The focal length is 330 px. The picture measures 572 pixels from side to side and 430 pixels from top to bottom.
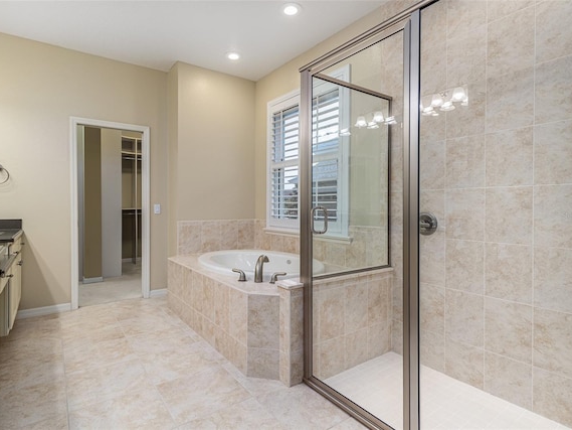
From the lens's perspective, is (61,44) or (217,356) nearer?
(217,356)

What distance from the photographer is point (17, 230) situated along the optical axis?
3.06m

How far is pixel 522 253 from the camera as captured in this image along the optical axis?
74.8 inches

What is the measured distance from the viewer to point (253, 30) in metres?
3.06

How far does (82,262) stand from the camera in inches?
183

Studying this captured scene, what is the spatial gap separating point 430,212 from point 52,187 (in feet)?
11.4

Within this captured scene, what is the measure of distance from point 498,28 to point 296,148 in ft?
6.72

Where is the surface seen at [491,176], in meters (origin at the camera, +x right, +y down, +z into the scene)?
(1.21, -0.22, 2.00)

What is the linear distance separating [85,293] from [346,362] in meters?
3.45

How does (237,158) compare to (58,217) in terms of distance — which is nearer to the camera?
(58,217)

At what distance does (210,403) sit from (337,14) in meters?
3.03

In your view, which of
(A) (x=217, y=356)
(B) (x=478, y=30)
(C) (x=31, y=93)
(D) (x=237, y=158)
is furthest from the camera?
(D) (x=237, y=158)

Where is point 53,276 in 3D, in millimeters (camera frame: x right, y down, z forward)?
(-2364, 625, 3318)

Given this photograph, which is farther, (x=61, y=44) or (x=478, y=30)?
(x=61, y=44)

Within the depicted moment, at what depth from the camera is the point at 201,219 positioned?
3859mm

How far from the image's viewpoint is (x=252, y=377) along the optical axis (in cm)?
215

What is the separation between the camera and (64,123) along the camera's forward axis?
3345 millimetres

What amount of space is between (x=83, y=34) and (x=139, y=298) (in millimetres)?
2800

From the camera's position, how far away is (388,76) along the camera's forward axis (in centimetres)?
201

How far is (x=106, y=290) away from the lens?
4228 mm

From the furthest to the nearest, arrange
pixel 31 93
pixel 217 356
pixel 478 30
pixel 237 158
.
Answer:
1. pixel 237 158
2. pixel 31 93
3. pixel 217 356
4. pixel 478 30

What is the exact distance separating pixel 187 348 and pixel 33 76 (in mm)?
3014

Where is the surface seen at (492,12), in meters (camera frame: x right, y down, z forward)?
(1.20, -1.17, 1.98)
